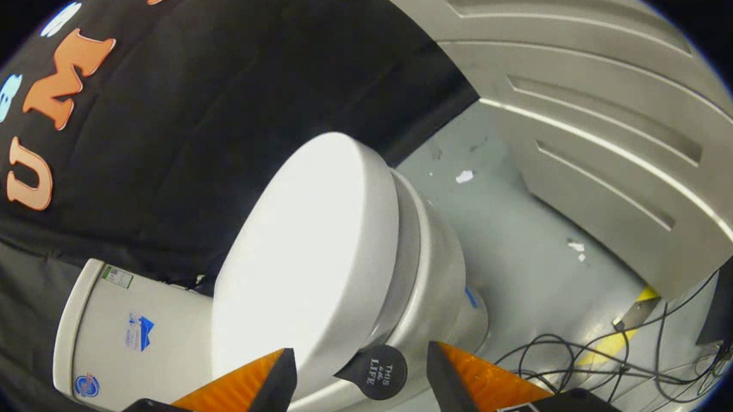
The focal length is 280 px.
| white tank (x, y) | [131, 333] |
| the spot at pixel [329, 46] to the spot at pixel [405, 126] straight line | 42.0cm |
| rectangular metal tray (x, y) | not in this picture |
| grey floor pixel | [532, 239] |
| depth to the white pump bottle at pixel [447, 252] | can't see any white pump bottle |
